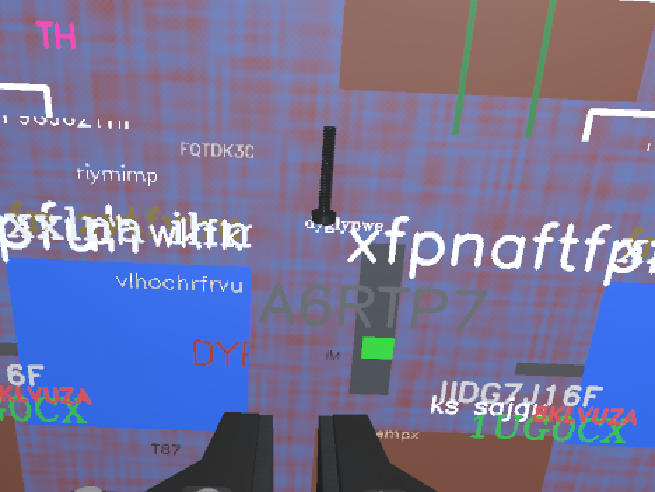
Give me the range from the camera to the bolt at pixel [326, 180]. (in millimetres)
155 millimetres

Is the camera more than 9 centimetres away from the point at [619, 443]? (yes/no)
yes

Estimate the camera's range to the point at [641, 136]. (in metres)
0.162 metres

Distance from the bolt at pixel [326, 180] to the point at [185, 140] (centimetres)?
4.4 centimetres

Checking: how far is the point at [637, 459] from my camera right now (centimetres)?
20.6 centimetres

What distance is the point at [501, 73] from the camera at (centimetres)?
15.2 centimetres

